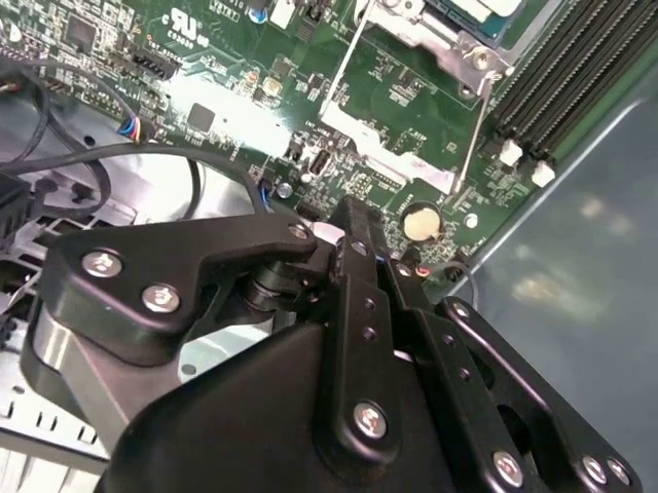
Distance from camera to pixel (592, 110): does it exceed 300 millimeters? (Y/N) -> N.
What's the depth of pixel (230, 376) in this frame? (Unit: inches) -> 2.6 inches.
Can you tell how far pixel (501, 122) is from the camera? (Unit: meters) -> 0.187 meters.
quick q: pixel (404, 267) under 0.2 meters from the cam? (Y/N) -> Y.
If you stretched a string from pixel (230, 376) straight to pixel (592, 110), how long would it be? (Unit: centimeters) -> 20.4 centimeters.
